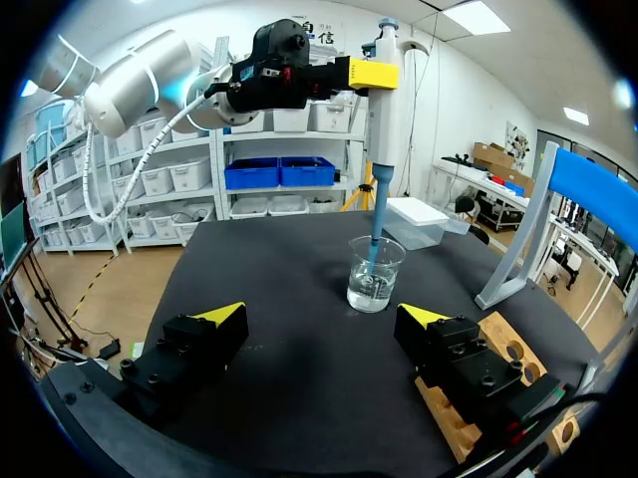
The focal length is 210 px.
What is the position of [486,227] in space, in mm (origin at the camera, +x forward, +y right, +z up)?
(2417, 2416, 72)

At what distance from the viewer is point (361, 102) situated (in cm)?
166.3

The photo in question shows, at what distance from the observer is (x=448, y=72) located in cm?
184.0

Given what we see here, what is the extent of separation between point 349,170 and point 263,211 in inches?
37.12

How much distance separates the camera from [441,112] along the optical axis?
2.102 m

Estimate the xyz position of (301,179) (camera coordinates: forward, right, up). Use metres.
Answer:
(1.538, -0.163, 0.395)

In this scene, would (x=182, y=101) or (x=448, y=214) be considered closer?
(x=182, y=101)

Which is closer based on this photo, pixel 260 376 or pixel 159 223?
pixel 260 376

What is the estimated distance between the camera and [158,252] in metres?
1.529

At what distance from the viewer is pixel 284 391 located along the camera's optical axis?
15.4cm

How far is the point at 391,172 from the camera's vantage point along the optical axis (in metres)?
0.180

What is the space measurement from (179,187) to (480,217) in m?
3.815

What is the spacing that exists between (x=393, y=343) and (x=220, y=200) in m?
1.633

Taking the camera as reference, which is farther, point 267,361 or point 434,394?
point 267,361

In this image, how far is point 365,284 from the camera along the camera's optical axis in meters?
0.234

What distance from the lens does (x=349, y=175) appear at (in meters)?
1.984

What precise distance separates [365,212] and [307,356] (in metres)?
0.425
